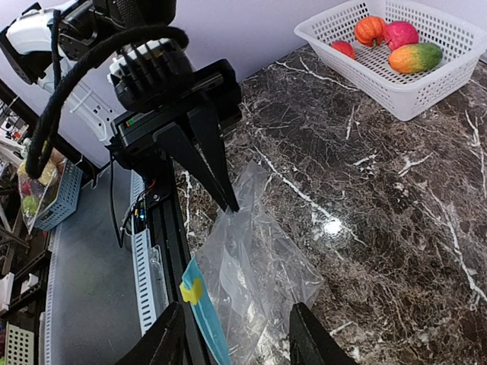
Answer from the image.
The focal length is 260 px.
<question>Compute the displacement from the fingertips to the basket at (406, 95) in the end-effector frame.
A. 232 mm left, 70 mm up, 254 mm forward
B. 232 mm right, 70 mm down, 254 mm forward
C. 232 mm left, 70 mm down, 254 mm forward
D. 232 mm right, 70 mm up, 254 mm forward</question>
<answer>D</answer>
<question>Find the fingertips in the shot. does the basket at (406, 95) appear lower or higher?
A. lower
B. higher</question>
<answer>B</answer>
